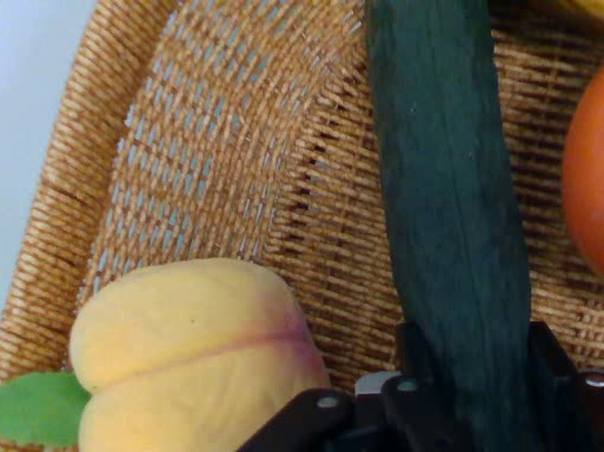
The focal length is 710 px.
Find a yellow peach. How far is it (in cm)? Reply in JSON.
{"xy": [188, 377], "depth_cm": 19.2}
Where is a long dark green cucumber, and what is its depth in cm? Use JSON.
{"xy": [449, 212], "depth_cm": 18.1}
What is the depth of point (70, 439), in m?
0.200
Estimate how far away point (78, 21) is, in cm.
32.0
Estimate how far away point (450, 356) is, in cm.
17.8
